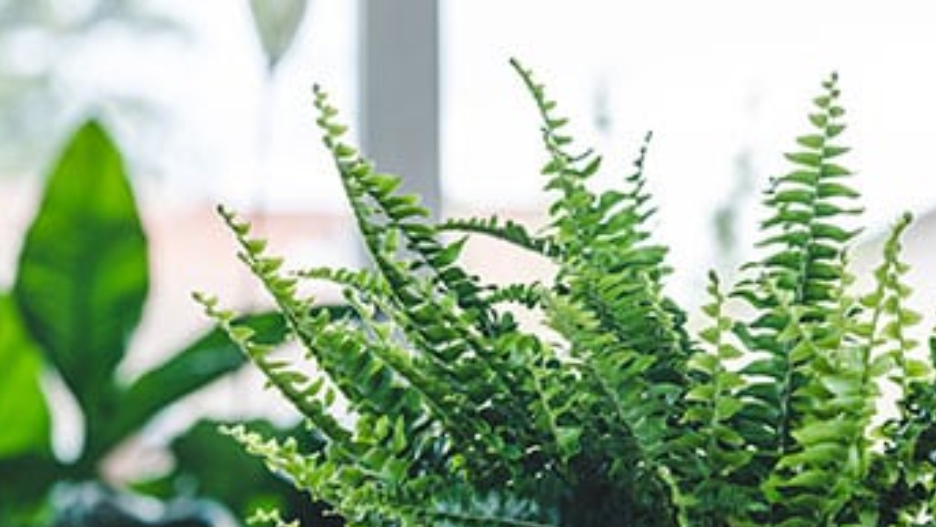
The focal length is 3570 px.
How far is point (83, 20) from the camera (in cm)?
302.6
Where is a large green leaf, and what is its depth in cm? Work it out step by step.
Pixel: (85, 274)
Endpoints: (85, 126), (91, 454)
Apparent size = √((91 - 85)² + (454 - 126)²) = 328 px
Physical size ≈ 24.2 cm
Depth = focal length · physical size / apparent size = 3570 · 24.2 / 328 = 263.4 cm
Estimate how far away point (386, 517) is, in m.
1.448
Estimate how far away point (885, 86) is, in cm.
297.9
